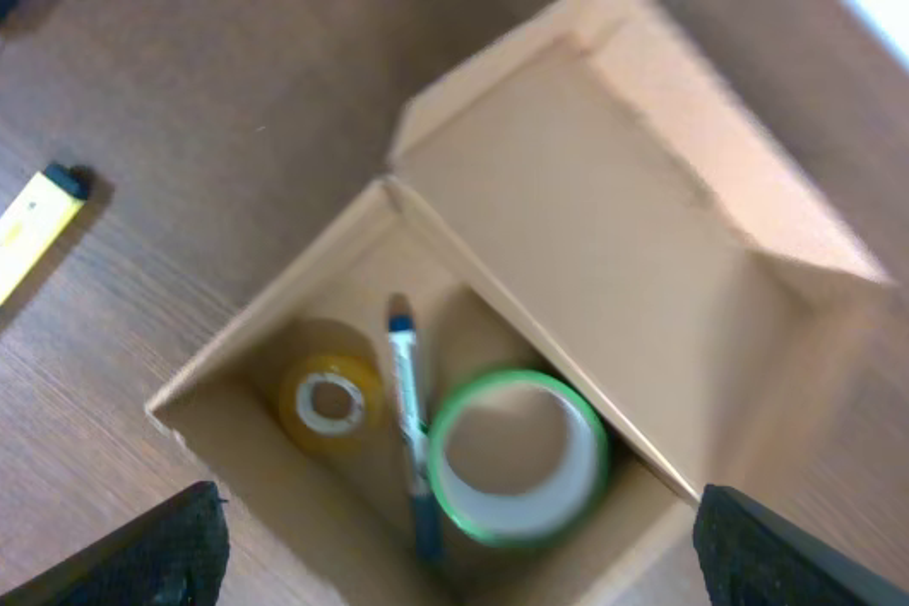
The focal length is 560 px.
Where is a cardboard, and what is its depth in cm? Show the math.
Location: (605, 238)
Opposite edges: (376, 179), (678, 538)
Span in pixels = sqrt((678 - 376)**2 + (538 - 179)**2) = 469 px
Real span ~ 19.8 cm
Distance from the camera = focal length * real span / span in pixels = 560 * 19.8 / 469 = 23.6 cm
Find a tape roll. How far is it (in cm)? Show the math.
Location: (522, 519)
Opposite edges: (517, 370), (517, 545)
Span in pixels = 545 - 370 = 175 px
Real span ~ 9.3 cm
Distance from the camera = focal length * real span / span in pixels = 560 * 9.3 / 175 = 29.8 cm
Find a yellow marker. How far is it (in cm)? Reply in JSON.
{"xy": [50, 199], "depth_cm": 29.8}
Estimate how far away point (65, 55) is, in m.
0.307
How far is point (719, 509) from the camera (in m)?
0.088
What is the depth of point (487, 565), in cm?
33.1
